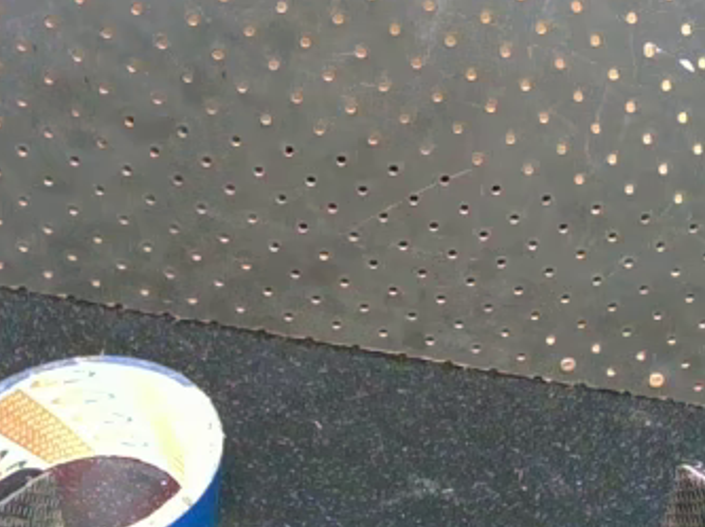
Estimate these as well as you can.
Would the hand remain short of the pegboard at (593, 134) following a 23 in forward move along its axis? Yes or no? no
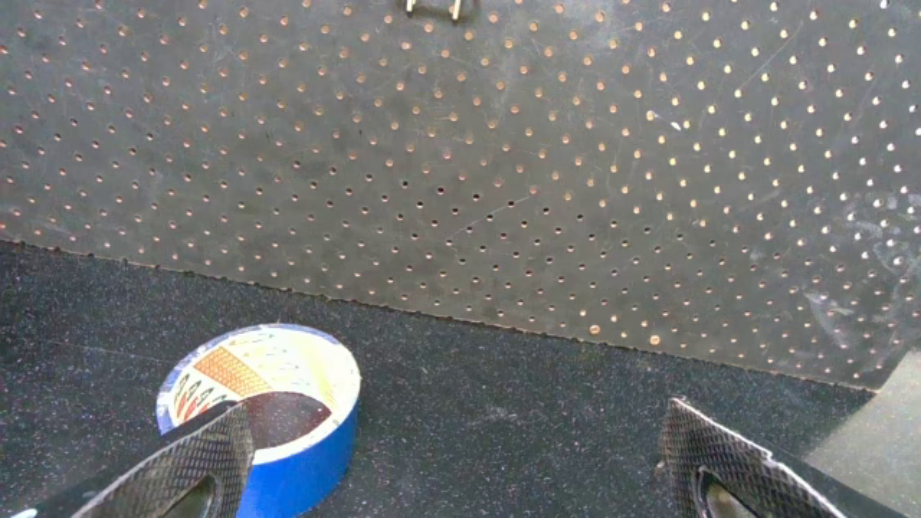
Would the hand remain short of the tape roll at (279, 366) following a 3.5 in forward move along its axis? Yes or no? yes
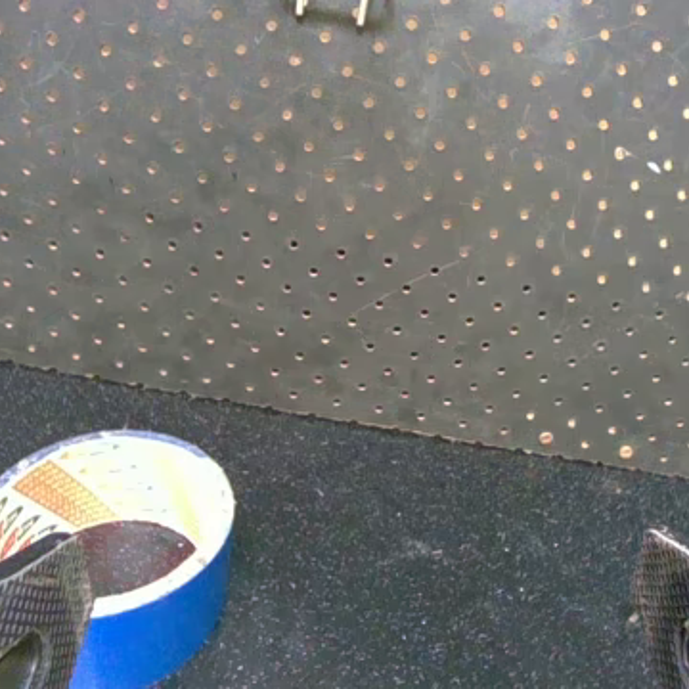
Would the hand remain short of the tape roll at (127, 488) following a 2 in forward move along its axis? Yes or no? yes
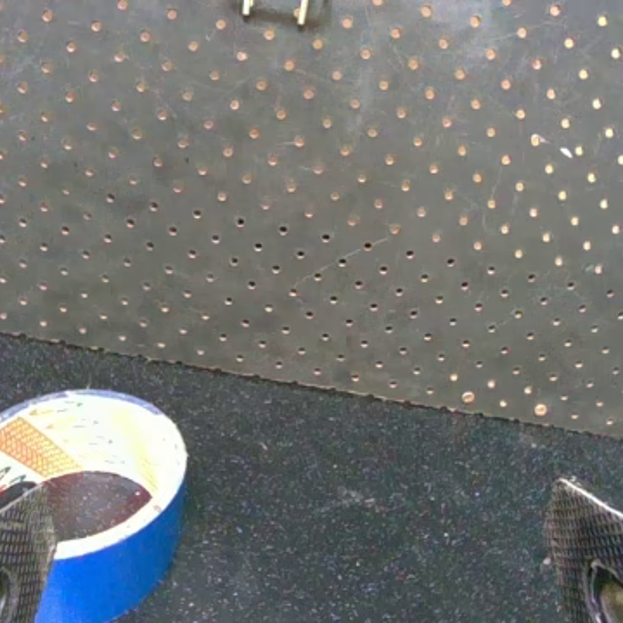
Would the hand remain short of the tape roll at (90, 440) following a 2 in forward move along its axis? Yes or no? yes
